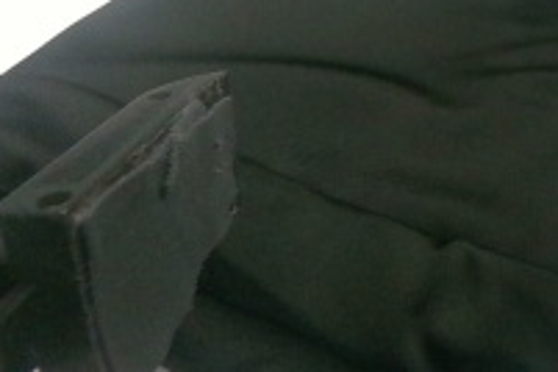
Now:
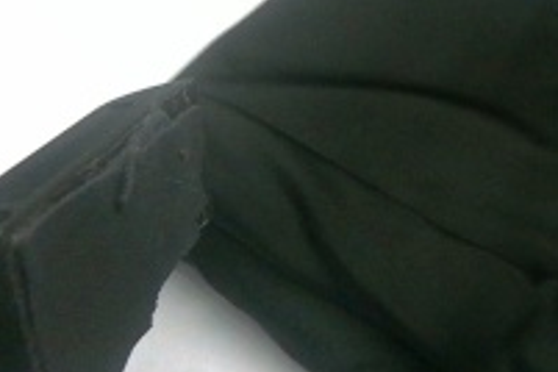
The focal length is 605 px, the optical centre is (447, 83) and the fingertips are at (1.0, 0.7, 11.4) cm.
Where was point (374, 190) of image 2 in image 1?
[252, 164]
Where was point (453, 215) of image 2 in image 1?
[344, 183]
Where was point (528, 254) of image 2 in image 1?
[429, 215]
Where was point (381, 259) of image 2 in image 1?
[261, 238]
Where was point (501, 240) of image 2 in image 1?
[397, 203]
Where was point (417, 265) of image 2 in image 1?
[300, 238]
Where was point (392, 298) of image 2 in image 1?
[276, 280]
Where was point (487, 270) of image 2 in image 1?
[382, 237]
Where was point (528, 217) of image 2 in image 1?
[430, 178]
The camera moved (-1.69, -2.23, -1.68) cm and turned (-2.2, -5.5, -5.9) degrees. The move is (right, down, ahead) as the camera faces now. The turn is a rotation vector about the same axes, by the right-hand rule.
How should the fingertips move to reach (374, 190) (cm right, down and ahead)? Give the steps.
Same point in image 1: (252, 164)
Lens distortion: small
Corrected for the turn = (252, 164) rotated by (2.2, 5.5, 5.9) degrees = (309, 122)
Shift in y = 122 − 190 = -68 px
Pixels from centre = 122 − 83 = 39 px
Depth = (focal length × move down − pixels from centre × move ahead) / shift = (605 × (-2.23) − 39 × (-1.68)) / (-68) = (-1349.15 − (-65.52)) / (-68) = -1283.63 / (-68) = 18.9 cm
Right of the camera = (x − centre x) × depth / focal length = (374 − 447) × 18.9 / 605 = -2.3 cm
Down from the camera = (y − centre y) × depth / focal length = (190 − 83) × 18.9 / 605 = 3.3 cm
From the fingertips = (right, down, depth) − fingertips = (-2.3, 3.3, 18.9) − (1.0, 0.7, 11.4) = (-3.3, 2.6, 7.5) cm
Is that point where the fingertips would close? no
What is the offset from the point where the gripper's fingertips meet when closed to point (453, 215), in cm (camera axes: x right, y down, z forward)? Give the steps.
Same point in image 1: (344, 183)
Lens distortion: small
Corrected for the turn = (344, 183) rotated by (2.2, 5.5, 5.9) degrees = (395, 150)
Shift in y = 150 − 215 = -65 px
Pixels from centre = 150 − 83 = 67 px
Depth = (focal length × move down − pixels from centre × move ahead) / shift = (605 × (-2.23) − 67 × (-1.68)) / (-65) = (-1349.15 − (-112.56)) / (-65) = -1236.59 / (-65) = 19.0 cm
Right of the camera = (x − centre x) × depth / focal length = (453 − 447) × 19.0 / 605 = 0.2 cm
Down from the camera = (y − centre y) × depth / focal length = (215 − 83) × 19.0 / 605 = 4.1 cm
From the fingertips = (right, down, depth) − fingertips = (0.2, 4.1, 19.0) − (1.0, 0.7, 11.4) = (-0.8, 3.4, 7.6) cm
Is that point where the fingertips would close? no
